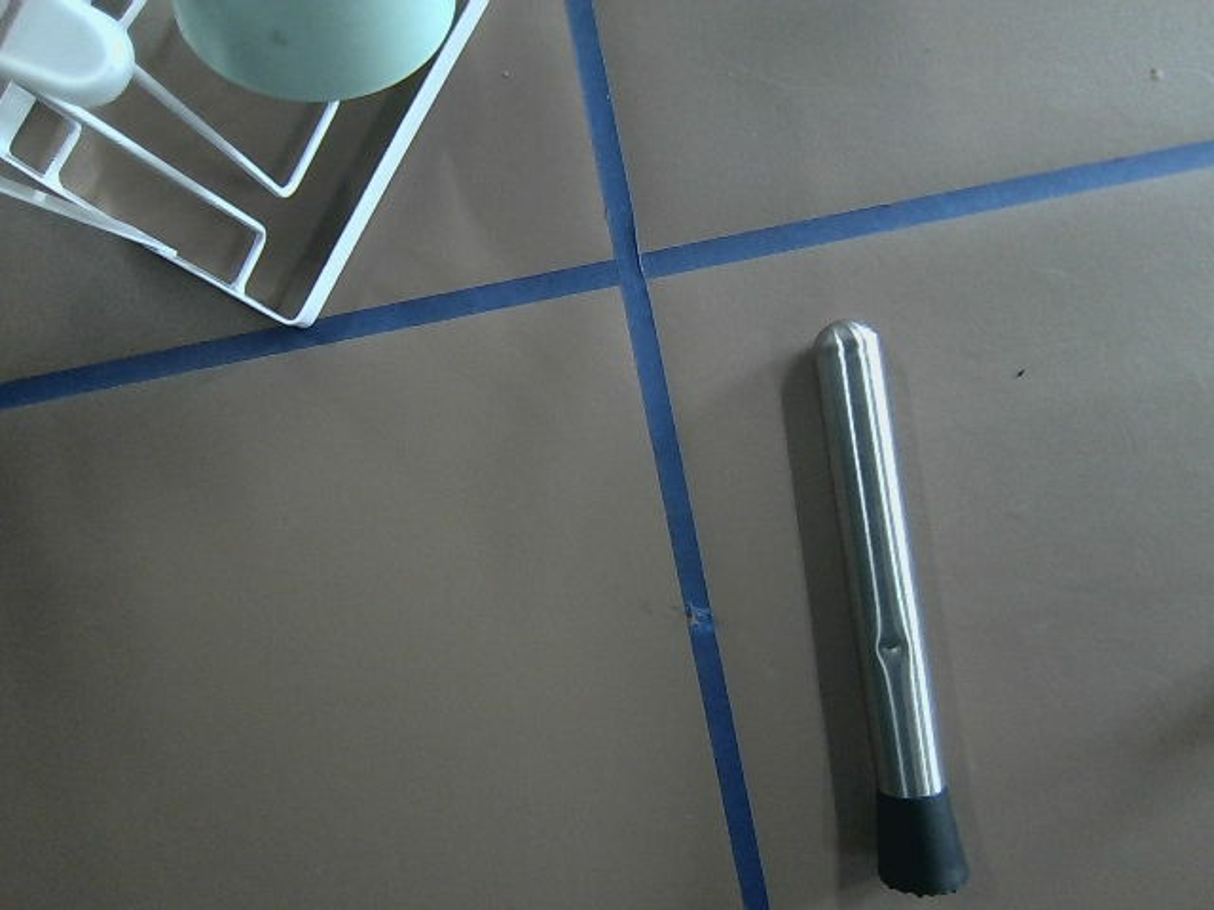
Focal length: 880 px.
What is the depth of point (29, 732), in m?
0.337
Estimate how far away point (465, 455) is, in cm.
33.3
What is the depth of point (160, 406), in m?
0.331
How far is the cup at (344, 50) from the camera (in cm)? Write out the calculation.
Real span ≈ 6.2 cm
Opposite edges: (194, 50), (435, 50)
Span in the image = 435 - 194 = 241 px
Depth = focal length * real span / span in the image = 880 * 6.2 / 241 = 22.6 cm
